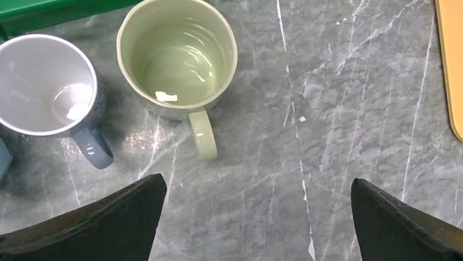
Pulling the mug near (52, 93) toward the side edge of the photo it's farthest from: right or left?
right
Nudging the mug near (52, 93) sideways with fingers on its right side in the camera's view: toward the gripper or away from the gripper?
away from the gripper
